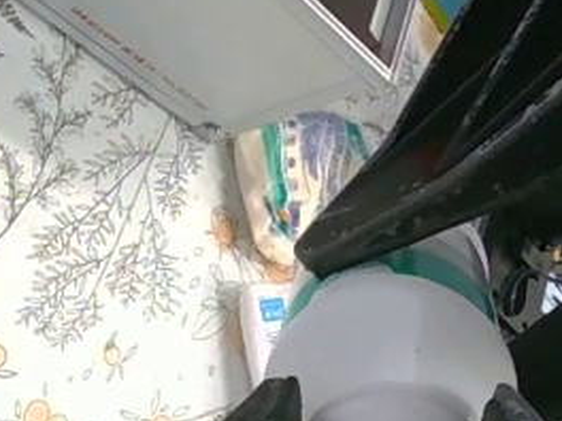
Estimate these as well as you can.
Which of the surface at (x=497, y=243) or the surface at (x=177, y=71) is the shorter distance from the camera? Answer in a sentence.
Measured from the camera, the closer of the surface at (x=497, y=243) and the surface at (x=177, y=71) is the surface at (x=177, y=71).

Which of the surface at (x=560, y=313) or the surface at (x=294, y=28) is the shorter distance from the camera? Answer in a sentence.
Measured from the camera, the closer of the surface at (x=560, y=313) and the surface at (x=294, y=28) is the surface at (x=560, y=313).

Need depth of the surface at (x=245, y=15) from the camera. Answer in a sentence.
The scene depth at the surface at (x=245, y=15) is 14.7 inches.

